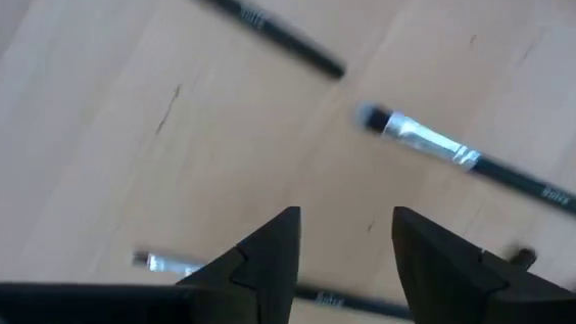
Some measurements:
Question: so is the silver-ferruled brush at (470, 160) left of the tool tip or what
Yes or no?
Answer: no

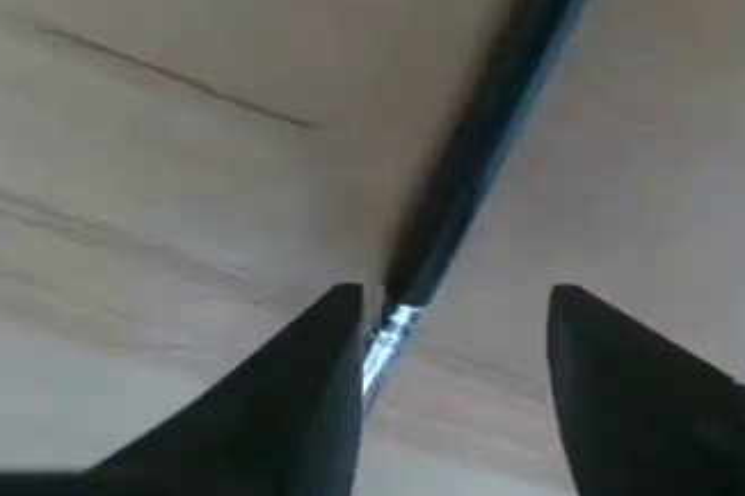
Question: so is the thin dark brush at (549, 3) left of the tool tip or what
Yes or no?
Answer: no

